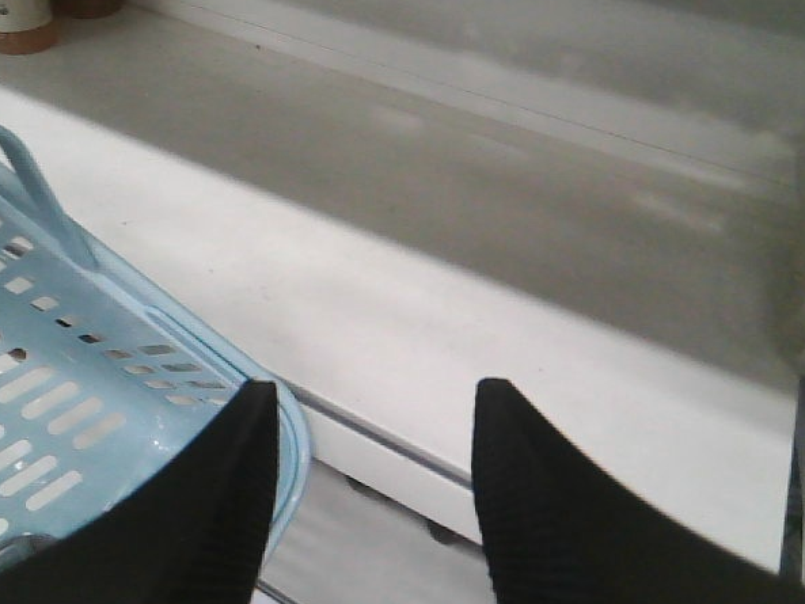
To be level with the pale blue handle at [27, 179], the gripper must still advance 14.4 centimetres.
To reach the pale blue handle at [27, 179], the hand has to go left.
